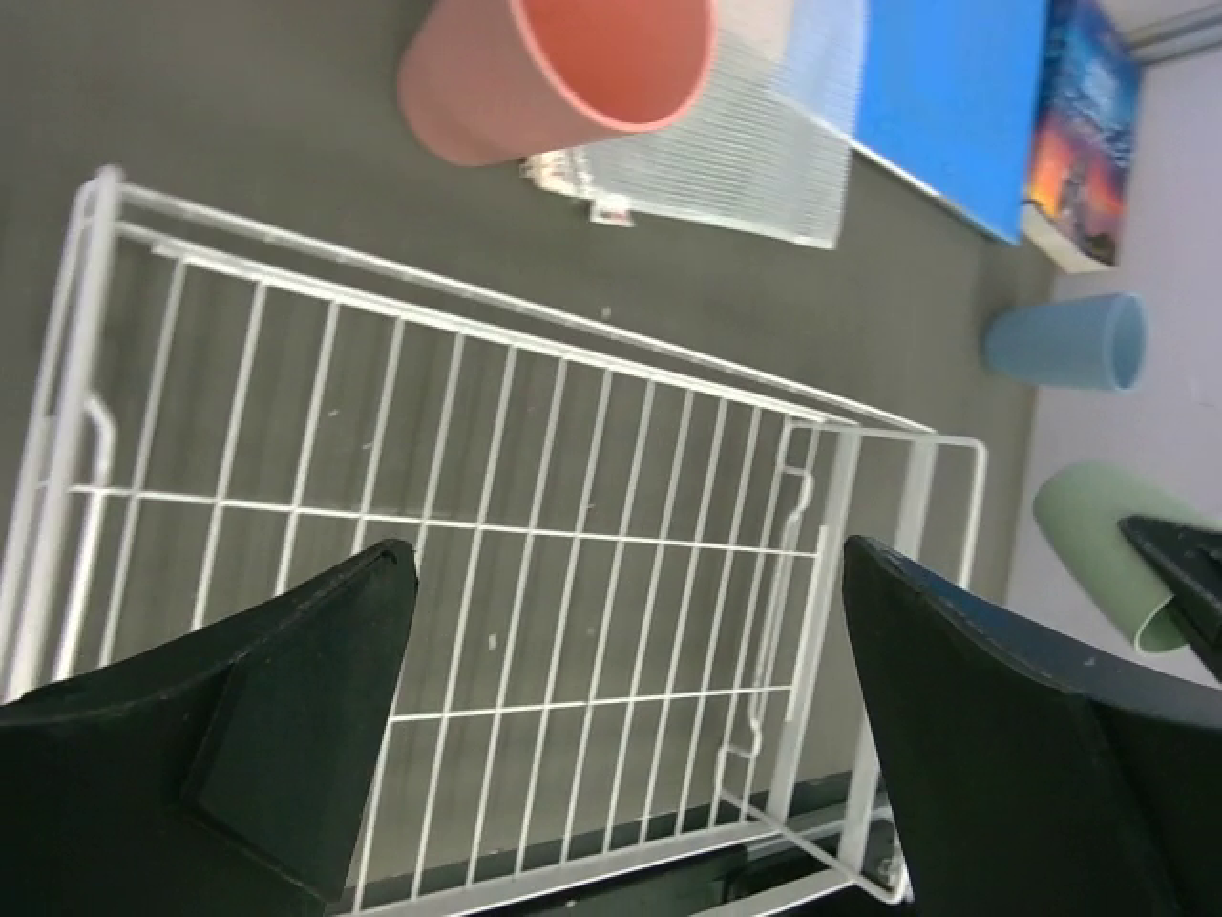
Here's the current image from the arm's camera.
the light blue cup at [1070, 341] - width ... 70 millimetres
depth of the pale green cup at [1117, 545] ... 410 millimetres
